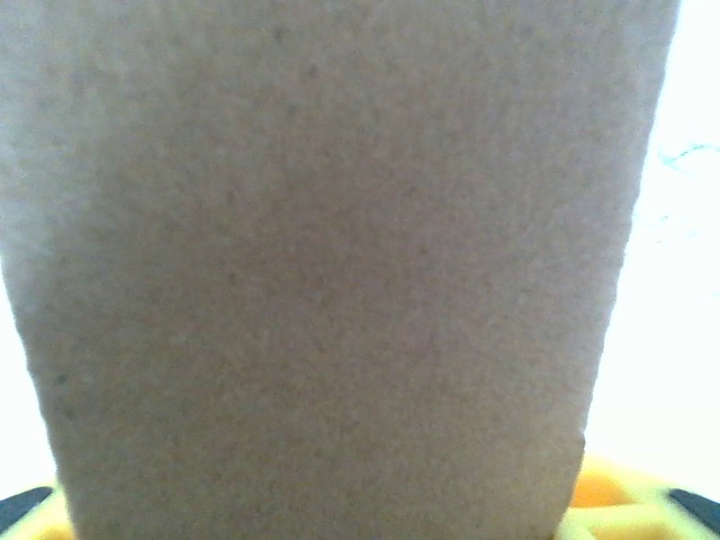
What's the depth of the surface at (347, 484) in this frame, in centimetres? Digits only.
5.2
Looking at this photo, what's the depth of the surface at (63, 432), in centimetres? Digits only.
4.6
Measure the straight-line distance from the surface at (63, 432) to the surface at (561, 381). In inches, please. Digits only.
2.2
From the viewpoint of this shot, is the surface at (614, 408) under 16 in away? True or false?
True.
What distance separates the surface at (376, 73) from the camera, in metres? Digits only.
0.039
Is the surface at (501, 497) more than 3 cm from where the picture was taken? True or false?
True.
